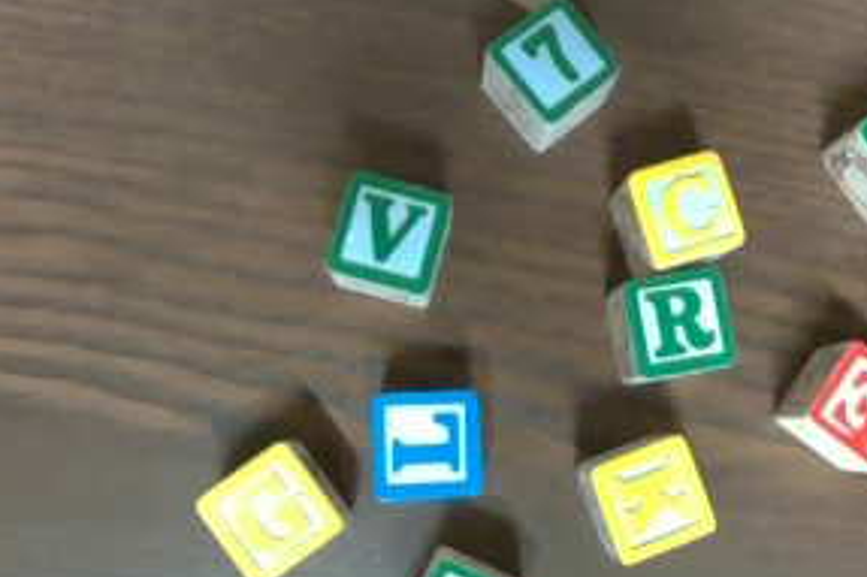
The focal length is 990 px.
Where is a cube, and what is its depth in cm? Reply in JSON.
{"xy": [270, 509], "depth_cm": 27.1}
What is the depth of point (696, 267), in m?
0.319
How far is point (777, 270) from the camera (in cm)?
32.6
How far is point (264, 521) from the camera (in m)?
0.270
